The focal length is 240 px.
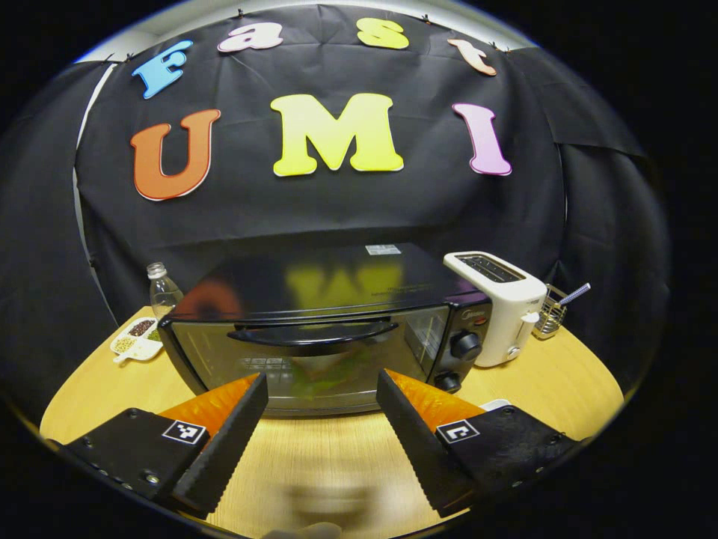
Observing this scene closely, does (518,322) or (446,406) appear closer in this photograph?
(446,406)

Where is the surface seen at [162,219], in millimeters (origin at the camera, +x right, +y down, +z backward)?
(-490, -151, -441)

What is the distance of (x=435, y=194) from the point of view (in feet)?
1.84

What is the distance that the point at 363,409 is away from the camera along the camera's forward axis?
0.753 ft

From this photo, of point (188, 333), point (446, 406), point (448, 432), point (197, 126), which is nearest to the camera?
point (448, 432)

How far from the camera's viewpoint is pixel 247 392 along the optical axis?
10.2 cm

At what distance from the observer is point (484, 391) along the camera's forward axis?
263mm

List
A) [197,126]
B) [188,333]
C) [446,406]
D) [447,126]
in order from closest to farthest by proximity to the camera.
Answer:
[446,406] → [188,333] → [197,126] → [447,126]

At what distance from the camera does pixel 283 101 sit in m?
0.42

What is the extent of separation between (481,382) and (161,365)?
52.0 centimetres

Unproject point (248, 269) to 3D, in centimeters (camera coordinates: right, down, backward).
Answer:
(-13.5, -0.1, -27.2)

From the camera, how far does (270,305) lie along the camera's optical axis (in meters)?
0.18

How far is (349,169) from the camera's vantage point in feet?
1.69

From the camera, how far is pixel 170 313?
0.527 feet

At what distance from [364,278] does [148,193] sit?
61.4 cm

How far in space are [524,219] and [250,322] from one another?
81.1 cm

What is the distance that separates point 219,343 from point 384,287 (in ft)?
0.51

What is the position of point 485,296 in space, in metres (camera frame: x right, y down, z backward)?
(0.112, 0.026, -0.188)

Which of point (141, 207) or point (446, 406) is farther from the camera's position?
point (141, 207)

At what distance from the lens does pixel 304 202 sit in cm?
51.7

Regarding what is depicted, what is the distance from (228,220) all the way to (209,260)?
12.4 cm

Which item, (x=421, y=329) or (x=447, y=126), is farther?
(x=447, y=126)

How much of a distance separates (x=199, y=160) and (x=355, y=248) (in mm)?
464
